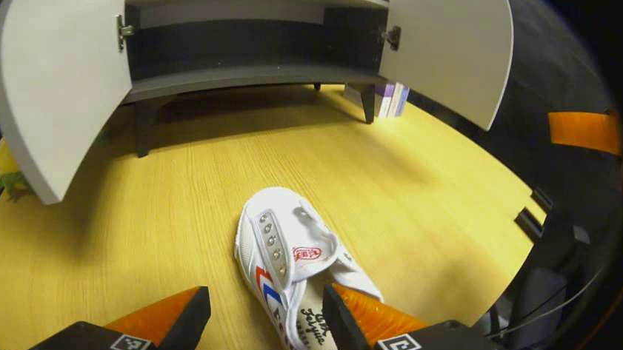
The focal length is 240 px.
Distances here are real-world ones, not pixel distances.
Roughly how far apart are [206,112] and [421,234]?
475mm

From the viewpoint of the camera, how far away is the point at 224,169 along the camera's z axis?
319 mm

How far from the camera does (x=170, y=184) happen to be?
0.27m

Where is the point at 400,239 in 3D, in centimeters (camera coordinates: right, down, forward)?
(10.9, 8.5, 26.2)

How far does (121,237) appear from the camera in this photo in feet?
0.63

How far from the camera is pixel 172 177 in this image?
11.25 inches

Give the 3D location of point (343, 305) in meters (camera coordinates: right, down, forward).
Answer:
(0.022, 0.083, 0.115)

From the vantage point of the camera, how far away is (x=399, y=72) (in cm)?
39.6

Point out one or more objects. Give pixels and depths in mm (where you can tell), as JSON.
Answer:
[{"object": "yellow plush toy", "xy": [7, 170]}, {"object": "wooden table", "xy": [124, 245], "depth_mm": 186}]

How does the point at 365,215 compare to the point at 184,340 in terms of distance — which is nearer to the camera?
the point at 184,340

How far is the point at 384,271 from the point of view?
0.23m

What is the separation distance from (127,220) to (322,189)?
25.5cm

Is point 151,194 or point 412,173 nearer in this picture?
point 151,194

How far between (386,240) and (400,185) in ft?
0.44

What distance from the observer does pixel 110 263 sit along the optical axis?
163 mm

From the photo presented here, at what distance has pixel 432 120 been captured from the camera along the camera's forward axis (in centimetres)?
64.2

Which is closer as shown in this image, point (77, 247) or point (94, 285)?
point (94, 285)

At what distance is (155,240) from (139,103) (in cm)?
22.7
